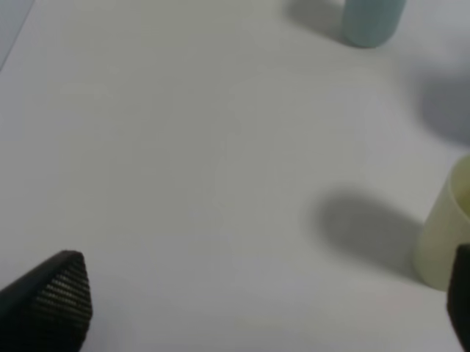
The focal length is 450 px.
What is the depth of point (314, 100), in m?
0.443
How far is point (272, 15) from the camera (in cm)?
53.7
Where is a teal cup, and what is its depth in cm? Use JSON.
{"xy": [370, 20], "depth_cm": 45.6}
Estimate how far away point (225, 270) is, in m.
0.330
